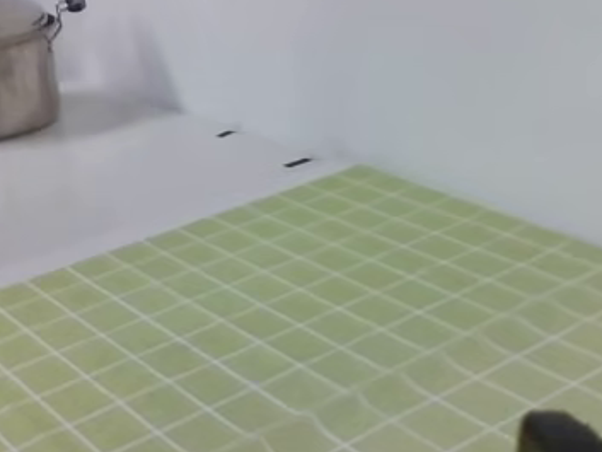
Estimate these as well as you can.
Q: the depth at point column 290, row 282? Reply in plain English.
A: The depth at point column 290, row 282 is 85.7cm.
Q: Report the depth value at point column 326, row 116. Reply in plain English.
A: Seen from the camera, point column 326, row 116 lies at a depth of 113.6cm.
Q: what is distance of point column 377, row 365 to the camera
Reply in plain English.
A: The estimated depth of point column 377, row 365 from the camera is 72.6cm.
